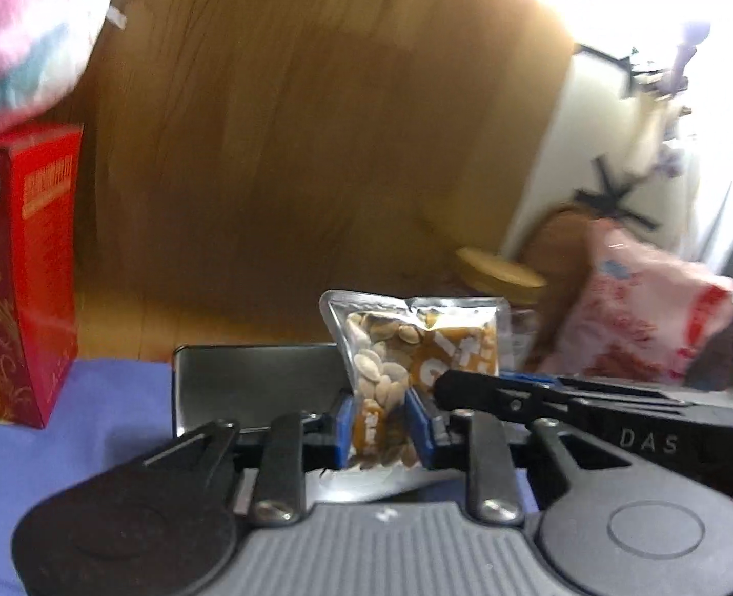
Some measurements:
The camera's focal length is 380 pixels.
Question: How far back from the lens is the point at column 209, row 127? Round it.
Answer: About 0.25 metres

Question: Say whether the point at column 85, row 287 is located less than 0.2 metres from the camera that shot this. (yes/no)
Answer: No

